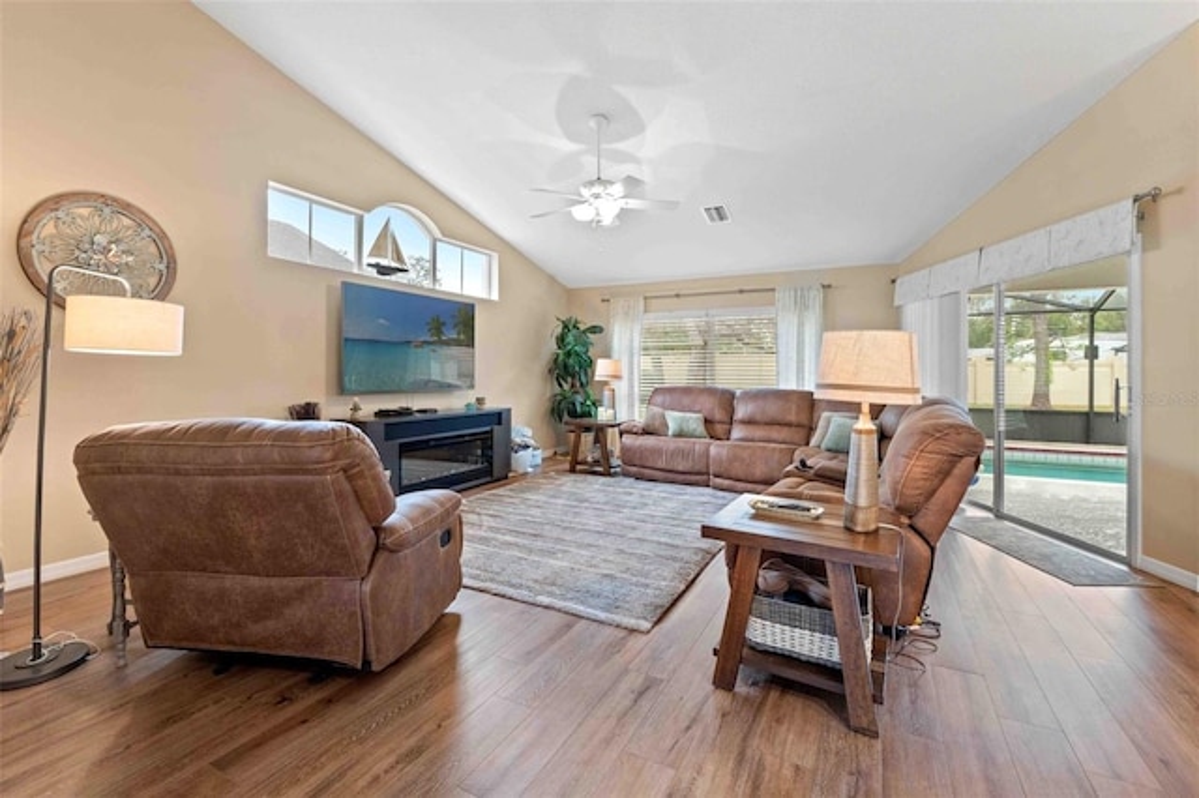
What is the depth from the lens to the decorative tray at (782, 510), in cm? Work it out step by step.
Opposite edges: (749, 504), (824, 513)
True size across the line of sight ≈ 28.7 cm
Size in pixels = √((824 - 749)² + (513 - 504)²) = 76 px
Focal length ≈ 510 px
Distance = focal length × true size / size in pixels = 510 × 28.7 / 76 = 192.6 cm
